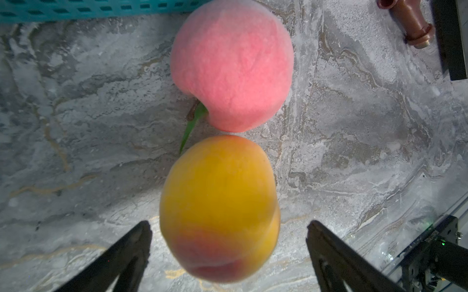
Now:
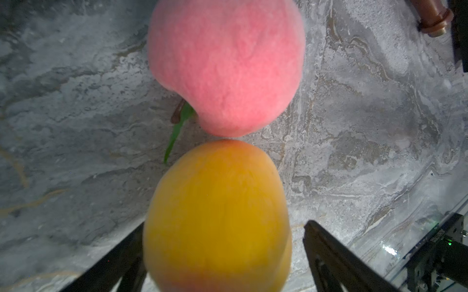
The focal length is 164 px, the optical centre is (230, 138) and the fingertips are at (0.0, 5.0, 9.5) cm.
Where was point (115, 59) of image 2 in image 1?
[140, 68]
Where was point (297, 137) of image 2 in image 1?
[293, 136]
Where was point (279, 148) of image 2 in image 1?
[277, 146]
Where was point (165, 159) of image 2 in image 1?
[179, 152]
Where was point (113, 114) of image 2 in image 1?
[137, 113]
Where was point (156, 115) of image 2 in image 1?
[171, 115]
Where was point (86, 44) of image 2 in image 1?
[118, 56]
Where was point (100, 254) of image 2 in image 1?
[121, 232]
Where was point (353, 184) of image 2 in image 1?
[346, 182]
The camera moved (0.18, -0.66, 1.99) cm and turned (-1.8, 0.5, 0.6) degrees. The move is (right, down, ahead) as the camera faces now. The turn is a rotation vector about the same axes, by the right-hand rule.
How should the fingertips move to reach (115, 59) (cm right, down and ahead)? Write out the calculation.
In image 1: (140, 68)
Lens distortion: small
Corrected for the turn = (140, 68) rotated by (1.8, -0.5, -0.6) degrees = (136, 62)
Disparity in x = 136 - 115 = 21 px
Pixels from centre = 136 - 230 = -94 px
Depth = (focal length * move right - pixels from centre * move ahead) / disparity = (164 * 0.18 - (-94) * 1.99) / 21 = (29.52 - (-187.06)) / 21 = 216.58 / 21 = 10.3 cm
Right of the camera ≈ -7.2 cm
Down from the camera ≈ -4.7 cm
From the fingertips = (right, down, depth) - fingertips = (-7.2, -4.7, 10.3) - (0.0, 5.0, 9.5) = (-7.2, -9.7, 0.8) cm
Between the fingers? no
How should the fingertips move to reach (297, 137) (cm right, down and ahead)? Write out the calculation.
In image 1: (293, 136)
Lens distortion: small
Corrected for the turn = (293, 136) rotated by (1.8, -0.5, -0.6) degrees = (291, 130)
Disparity in y = 130 - 137 = -7 px, too small to triangulate
Depth ≈ 15.9 cm
Right of the camera = (x - centre x) * depth / focal length = (297 - 230) * 15.9 / 164 = 6.5 cm
Down from the camera = (y - centre y) * depth / focal length = (137 - 138) * 15.9 / 164 = -0.1 cm
From the fingertips = (right, down, depth) - fingertips = (6.5, -0.1, 15.9) - (0.0, 5.0, 9.5) = (6.5, -5.1, 6.4) cm
Between the fingers? no
